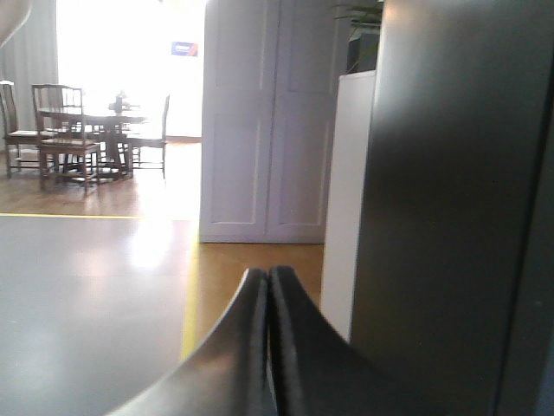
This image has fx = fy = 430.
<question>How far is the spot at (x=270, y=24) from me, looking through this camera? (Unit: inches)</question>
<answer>90.6 inches, roughly.</answer>
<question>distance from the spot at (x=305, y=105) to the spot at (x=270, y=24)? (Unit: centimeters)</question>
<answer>It's about 47.1 centimeters.</answer>
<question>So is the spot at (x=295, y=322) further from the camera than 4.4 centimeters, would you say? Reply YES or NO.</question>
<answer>YES</answer>
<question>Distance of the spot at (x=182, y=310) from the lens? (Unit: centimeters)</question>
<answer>183.0 centimeters, roughly.</answer>
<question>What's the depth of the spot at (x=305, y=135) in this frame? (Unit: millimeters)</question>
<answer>Roughly 2475 millimeters from the viewpoint.</answer>
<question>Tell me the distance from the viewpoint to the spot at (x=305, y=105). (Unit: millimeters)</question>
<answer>The camera is 2427 millimeters from the spot at (x=305, y=105).</answer>
